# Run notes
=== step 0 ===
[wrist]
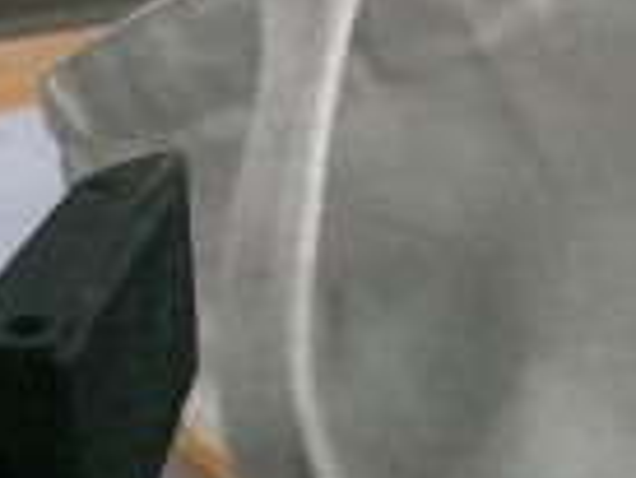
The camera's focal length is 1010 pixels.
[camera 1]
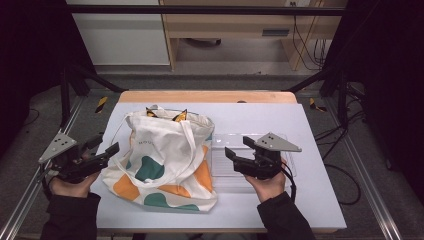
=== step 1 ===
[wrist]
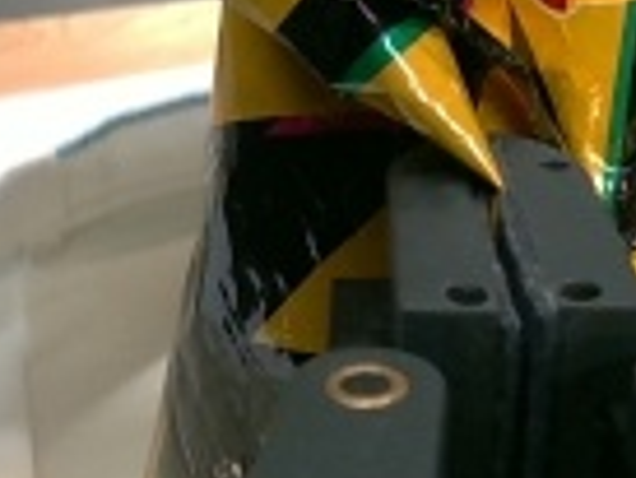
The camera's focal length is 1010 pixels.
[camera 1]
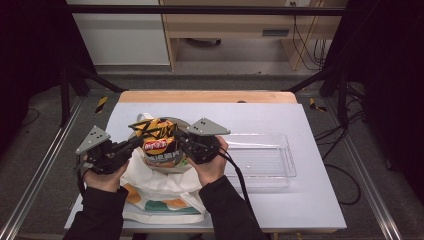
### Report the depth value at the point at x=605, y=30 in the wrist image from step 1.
roughly 13.9 centimeters

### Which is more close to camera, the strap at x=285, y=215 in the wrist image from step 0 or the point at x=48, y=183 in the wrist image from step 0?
the strap at x=285, y=215 in the wrist image from step 0

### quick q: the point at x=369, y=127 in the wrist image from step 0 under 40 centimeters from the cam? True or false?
true

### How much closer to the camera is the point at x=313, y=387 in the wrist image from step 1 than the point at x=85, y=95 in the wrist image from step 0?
16.6 centimeters

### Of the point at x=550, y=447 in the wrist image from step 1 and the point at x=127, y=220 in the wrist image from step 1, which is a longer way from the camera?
the point at x=127, y=220 in the wrist image from step 1

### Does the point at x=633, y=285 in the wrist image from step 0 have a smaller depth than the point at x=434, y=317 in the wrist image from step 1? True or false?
false

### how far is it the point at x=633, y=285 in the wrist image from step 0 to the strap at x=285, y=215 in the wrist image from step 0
roughly 7.1 centimeters

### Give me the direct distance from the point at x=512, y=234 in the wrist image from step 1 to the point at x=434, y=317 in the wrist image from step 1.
roughly 1.6 centimeters

